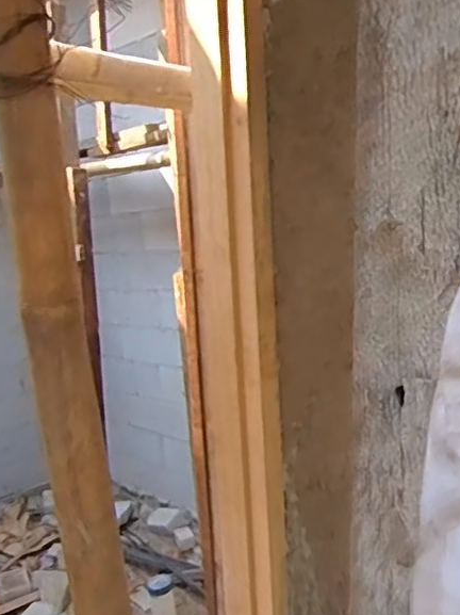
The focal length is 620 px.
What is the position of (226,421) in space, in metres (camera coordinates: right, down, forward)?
(-0.004, 0.178, 0.966)

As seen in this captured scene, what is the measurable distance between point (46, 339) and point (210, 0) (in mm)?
528

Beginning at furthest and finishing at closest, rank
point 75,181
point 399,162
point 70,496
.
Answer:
point 75,181, point 70,496, point 399,162

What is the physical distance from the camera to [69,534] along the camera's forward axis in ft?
2.178

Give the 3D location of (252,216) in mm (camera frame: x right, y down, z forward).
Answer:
(34, -125, 875)

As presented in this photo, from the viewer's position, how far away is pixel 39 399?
66.8 centimetres

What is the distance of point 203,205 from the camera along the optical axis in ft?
3.014

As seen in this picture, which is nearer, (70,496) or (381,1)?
(381,1)

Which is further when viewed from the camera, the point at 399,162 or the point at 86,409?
the point at 86,409

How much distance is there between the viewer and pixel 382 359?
225mm

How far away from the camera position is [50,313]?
25.05 inches

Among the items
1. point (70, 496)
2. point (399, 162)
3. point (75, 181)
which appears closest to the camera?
point (399, 162)

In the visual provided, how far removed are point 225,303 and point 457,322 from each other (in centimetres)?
74.3

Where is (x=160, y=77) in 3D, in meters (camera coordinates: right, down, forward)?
(-0.167, -0.561, 1.575)

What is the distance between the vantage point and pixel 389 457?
225mm

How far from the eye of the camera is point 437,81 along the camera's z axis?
202 millimetres

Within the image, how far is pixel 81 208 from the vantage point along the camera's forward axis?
2792mm

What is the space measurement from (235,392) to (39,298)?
393 millimetres

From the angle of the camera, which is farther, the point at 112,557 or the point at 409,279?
the point at 112,557

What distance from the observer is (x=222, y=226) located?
2.940 ft

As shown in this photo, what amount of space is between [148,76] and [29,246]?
3.472ft

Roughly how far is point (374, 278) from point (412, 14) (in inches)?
3.49
